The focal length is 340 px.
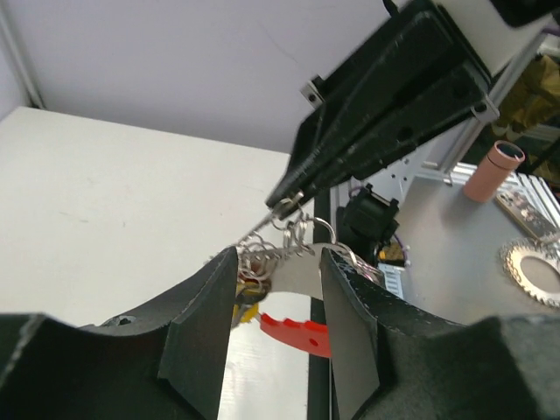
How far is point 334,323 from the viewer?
115 millimetres

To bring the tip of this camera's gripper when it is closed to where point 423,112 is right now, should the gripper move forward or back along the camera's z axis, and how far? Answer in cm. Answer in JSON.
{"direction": "forward", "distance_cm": 3.3}

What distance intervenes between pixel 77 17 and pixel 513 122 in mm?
2296

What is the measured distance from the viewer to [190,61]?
2.393 ft

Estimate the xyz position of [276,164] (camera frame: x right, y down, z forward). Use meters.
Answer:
(-0.014, -0.114, 0.777)

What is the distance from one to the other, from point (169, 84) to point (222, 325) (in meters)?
0.771

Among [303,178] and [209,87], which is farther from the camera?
[209,87]

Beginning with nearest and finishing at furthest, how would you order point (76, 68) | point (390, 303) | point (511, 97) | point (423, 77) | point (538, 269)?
point (390, 303), point (423, 77), point (538, 269), point (76, 68), point (511, 97)

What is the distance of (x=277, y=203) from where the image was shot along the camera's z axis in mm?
192

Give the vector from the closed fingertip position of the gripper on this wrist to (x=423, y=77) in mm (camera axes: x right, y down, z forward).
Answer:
(76, -90, 30)

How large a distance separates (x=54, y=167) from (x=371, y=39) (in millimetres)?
690

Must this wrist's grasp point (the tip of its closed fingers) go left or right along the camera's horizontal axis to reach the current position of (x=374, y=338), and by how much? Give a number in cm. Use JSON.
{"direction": "right", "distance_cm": 2.0}

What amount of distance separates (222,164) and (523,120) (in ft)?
6.767

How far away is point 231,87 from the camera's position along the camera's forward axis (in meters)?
0.764

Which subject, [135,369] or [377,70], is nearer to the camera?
[135,369]

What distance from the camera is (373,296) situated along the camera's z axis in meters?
0.091

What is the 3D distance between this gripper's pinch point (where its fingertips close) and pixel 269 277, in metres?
0.049

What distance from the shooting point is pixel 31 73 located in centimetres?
77.8

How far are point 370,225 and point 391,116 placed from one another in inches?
14.74

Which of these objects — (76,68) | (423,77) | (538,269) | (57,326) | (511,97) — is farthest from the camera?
(511,97)

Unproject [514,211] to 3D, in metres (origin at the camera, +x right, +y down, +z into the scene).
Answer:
(0.537, -0.009, 0.786)

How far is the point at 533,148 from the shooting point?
2304 mm

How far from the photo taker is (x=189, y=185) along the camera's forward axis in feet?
2.272

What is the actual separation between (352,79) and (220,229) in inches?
18.40

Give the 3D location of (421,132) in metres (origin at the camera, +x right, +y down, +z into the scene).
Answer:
(0.076, -0.045, 0.187)

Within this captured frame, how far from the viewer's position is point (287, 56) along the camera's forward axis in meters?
0.701

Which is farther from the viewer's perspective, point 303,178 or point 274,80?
point 274,80
